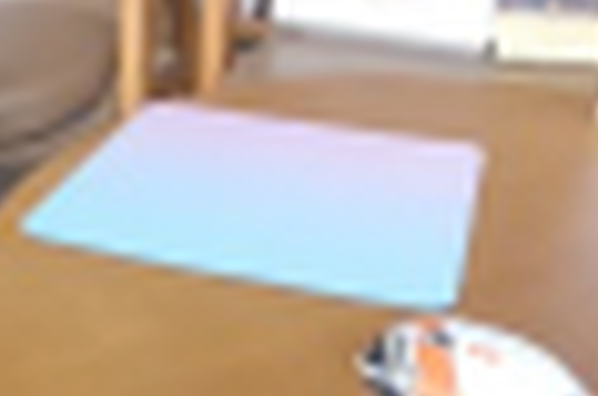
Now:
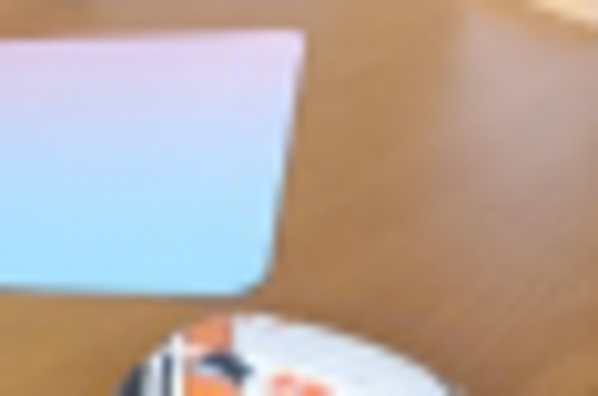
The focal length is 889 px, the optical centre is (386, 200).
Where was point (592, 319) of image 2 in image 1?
out of view
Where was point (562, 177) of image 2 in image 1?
out of view
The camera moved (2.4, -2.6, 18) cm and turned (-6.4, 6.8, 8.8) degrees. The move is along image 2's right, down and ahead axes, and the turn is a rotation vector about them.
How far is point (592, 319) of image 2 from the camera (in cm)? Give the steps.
Match in image 1: out of view, so can't triangulate
Estimated depth ≈ 28.9 cm
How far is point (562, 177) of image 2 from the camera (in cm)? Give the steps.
Match in image 1: out of view, so can't triangulate
Estimated depth ≈ 36.0 cm
